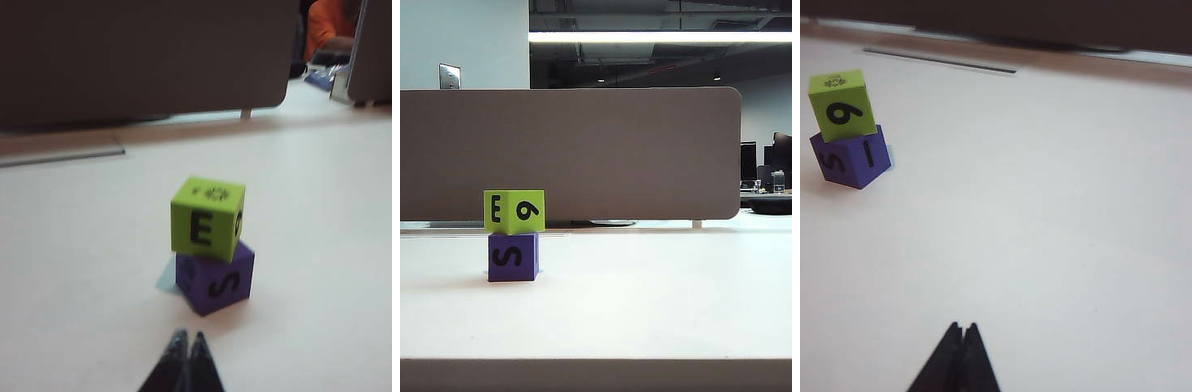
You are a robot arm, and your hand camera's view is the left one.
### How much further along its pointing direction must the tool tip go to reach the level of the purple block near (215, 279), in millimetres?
164

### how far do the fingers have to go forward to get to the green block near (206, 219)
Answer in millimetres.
176

